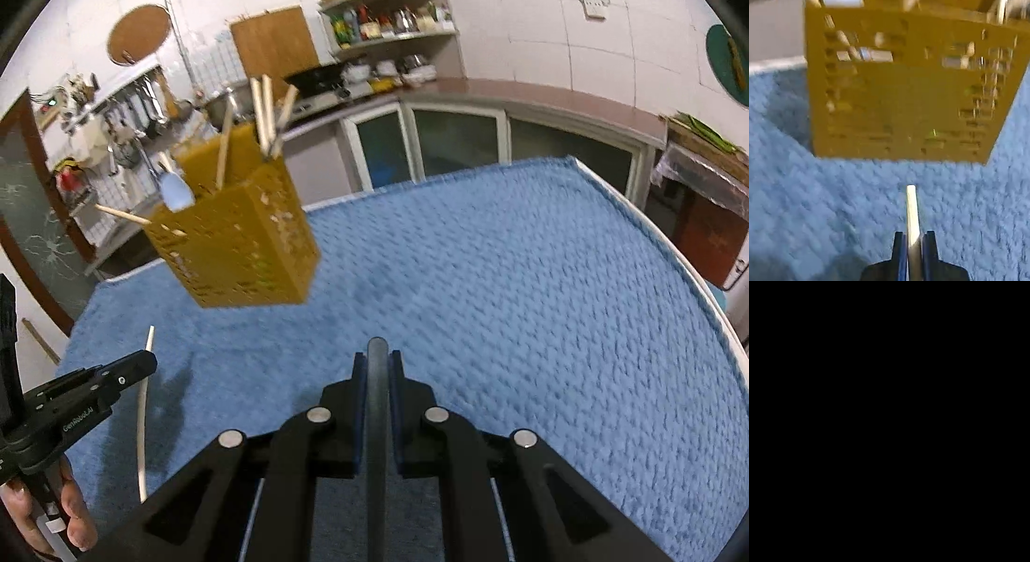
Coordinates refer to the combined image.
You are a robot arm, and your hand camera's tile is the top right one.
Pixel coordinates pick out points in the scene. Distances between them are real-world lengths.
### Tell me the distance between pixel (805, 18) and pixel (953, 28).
Straight line: 89 mm.

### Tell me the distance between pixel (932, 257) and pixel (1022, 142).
Straight line: 224 mm.

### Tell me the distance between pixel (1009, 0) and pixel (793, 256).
Straight line: 258 mm.

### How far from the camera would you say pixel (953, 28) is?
The camera is 170 mm from pixel (953, 28).

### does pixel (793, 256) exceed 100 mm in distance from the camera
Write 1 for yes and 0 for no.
1

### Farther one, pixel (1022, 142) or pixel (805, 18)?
Pixel (1022, 142) is farther.

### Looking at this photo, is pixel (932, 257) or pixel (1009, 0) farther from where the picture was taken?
Pixel (1009, 0) sits farther back.

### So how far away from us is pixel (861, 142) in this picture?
Depth: 233 mm.

